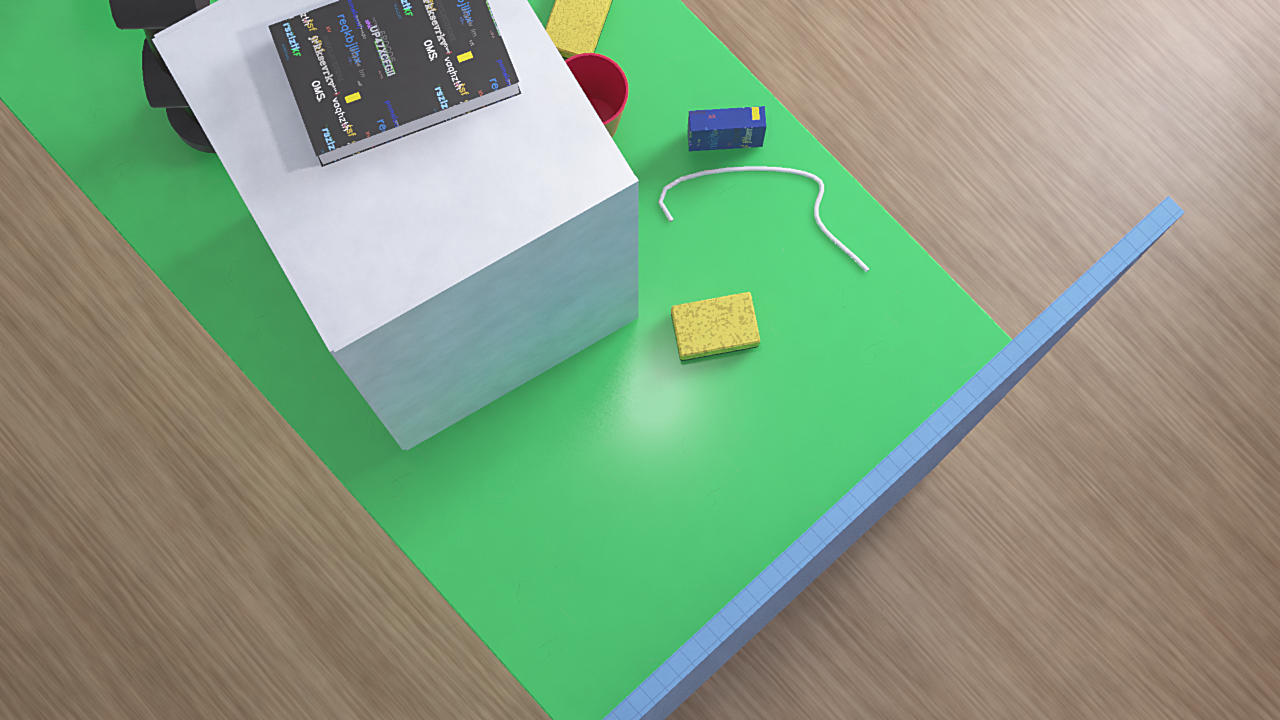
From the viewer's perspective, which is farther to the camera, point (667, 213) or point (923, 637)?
point (923, 637)

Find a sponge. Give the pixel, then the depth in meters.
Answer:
[715, 326], 2.220 meters

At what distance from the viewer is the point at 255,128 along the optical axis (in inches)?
68.49

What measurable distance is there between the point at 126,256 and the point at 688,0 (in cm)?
101.8

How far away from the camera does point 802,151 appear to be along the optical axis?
7.530 feet

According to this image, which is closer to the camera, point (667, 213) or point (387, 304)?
point (387, 304)

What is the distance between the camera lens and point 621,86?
2220mm

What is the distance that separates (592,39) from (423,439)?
1.699 feet

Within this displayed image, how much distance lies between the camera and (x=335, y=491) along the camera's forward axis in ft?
10.007

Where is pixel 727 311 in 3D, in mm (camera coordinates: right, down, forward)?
(101, -56, 2223)

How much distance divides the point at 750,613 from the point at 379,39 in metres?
0.609

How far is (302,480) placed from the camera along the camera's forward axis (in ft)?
10.019

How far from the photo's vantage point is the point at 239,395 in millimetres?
3082

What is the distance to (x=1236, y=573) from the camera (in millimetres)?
3023

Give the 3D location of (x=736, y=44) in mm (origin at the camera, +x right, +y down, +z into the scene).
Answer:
(161, -526, 3206)

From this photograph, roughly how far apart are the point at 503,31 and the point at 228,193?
647 mm

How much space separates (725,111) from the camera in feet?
7.309

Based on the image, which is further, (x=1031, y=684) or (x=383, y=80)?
(x=1031, y=684)
